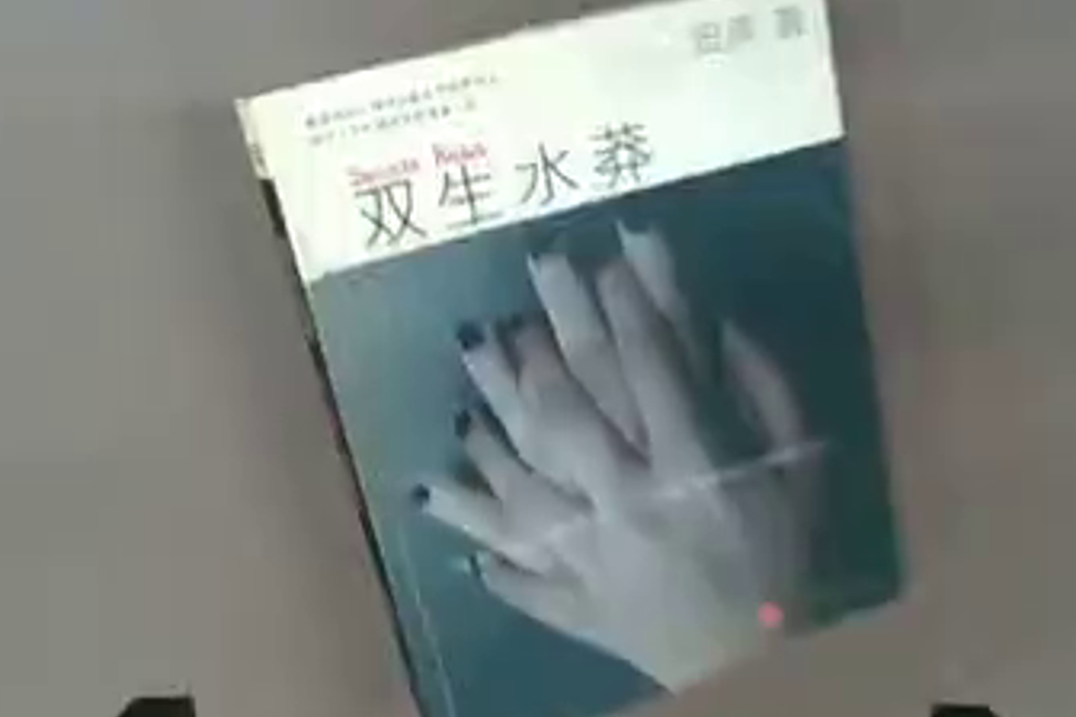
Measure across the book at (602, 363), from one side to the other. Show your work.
Physical size ≈ 16.3 cm
Opposite edges: (342, 438), (859, 291)
Size in the image = √((859 - 342)² + (438 - 291)²) = 537 px
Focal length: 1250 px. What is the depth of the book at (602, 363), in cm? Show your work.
Distance = focal length × physical size / size in the image = 1250 × 16.3 / 537 = 37.9 cm
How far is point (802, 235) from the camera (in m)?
0.379
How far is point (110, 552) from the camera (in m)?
0.390
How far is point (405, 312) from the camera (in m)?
0.344
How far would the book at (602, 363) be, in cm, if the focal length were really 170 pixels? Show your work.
Distance = focal length × physical size / size in the image = 170 × 16.3 / 537 = 5.2 cm
